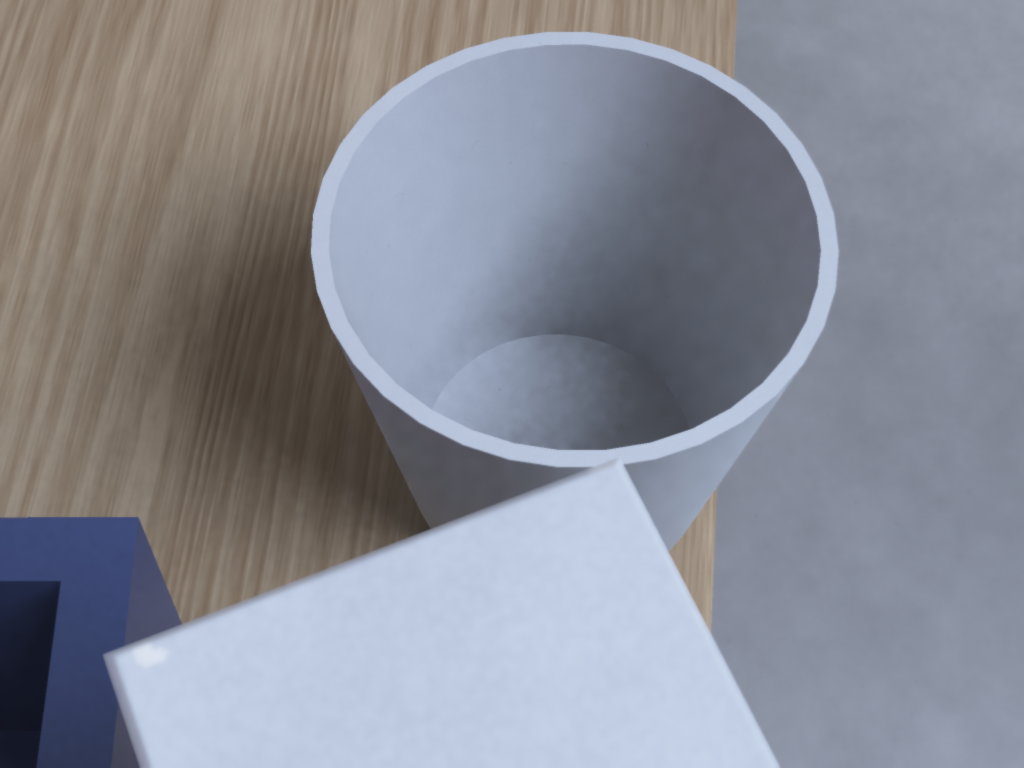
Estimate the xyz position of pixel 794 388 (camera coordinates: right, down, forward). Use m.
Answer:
(0.209, 0.003, 1.273)

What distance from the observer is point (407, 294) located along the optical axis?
336 mm

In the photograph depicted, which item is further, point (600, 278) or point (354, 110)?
point (354, 110)

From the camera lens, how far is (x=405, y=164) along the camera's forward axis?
12.42 inches

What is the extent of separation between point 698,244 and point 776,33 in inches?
45.49

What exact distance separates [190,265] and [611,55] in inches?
4.75

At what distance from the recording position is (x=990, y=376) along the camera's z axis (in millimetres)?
1281

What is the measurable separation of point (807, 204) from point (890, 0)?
123.4 centimetres

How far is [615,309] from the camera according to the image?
0.364 meters

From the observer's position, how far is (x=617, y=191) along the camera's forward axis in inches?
13.31

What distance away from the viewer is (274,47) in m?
0.418

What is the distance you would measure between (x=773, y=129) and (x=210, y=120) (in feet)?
0.517

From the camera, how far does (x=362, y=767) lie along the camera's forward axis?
12.8cm

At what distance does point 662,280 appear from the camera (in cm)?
34.9

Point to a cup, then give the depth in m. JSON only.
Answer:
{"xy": [572, 270], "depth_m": 0.358}

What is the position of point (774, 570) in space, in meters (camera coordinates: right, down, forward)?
(0.183, 0.130, 1.200)

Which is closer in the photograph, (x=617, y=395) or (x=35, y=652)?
(x=35, y=652)
